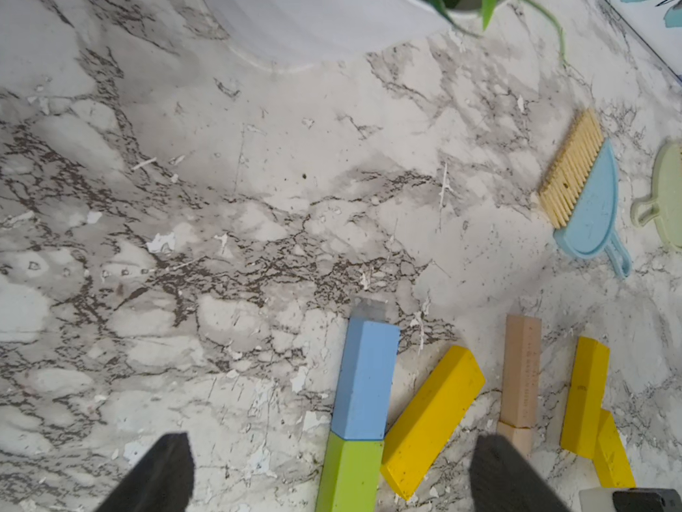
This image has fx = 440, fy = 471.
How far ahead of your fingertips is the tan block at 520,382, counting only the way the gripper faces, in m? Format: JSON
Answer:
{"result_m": 0.173}
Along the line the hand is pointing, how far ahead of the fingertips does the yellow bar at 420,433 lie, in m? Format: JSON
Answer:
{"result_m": 0.117}
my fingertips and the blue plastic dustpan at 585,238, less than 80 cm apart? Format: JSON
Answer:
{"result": true}
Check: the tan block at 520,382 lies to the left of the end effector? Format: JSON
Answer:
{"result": false}
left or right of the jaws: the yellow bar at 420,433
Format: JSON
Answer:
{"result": "right"}
